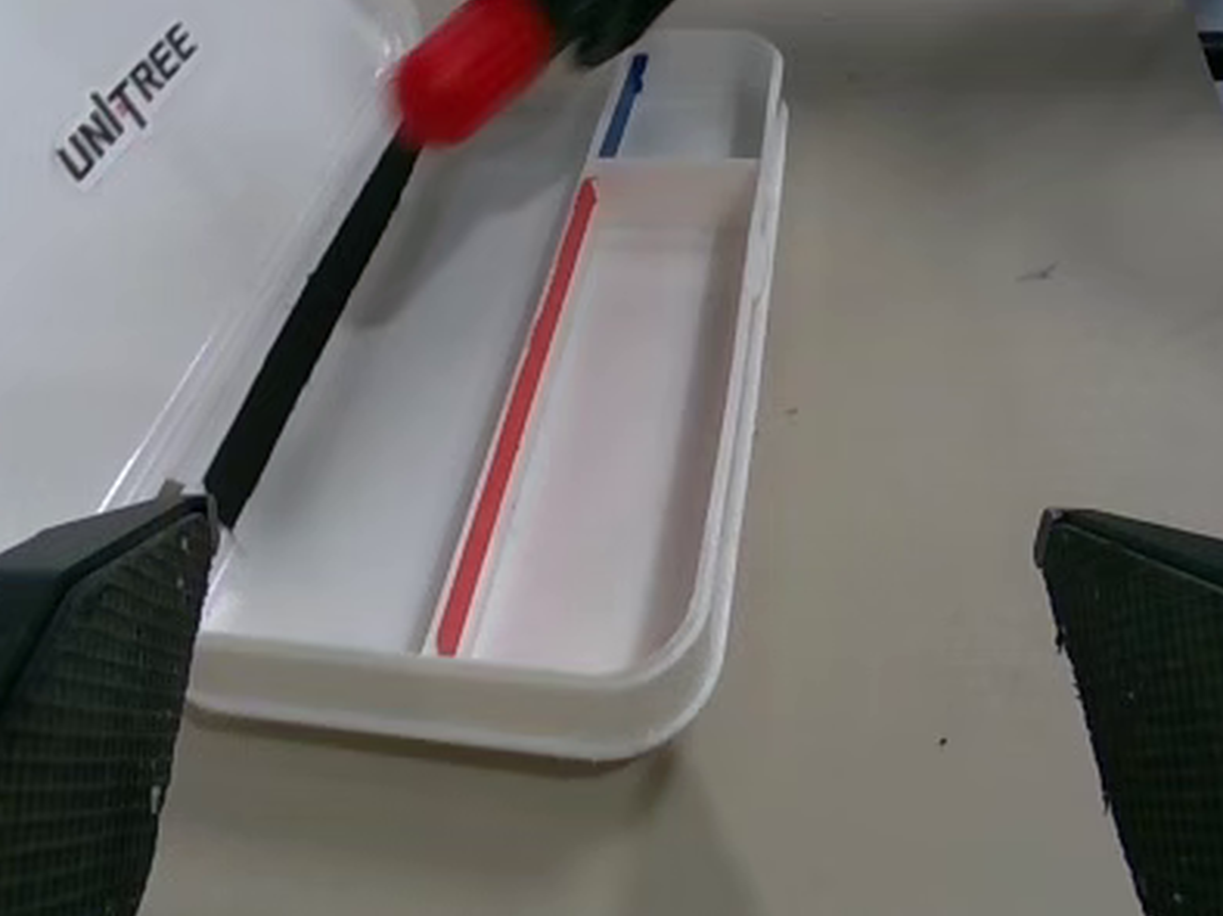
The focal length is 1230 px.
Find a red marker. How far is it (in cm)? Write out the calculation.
Pixel: (491, 48)
Edges: (404, 124), (541, 6)
Size in the image = √((541 − 404)² + (124 − 6)²) = 181 px
True size ≈ 3.5 cm
Distance from the camera = focal length × true size / size in the image = 1230 × 3.5 / 181 = 23.8 cm
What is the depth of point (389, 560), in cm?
21.0
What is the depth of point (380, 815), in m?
0.179
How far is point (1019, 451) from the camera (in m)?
0.217
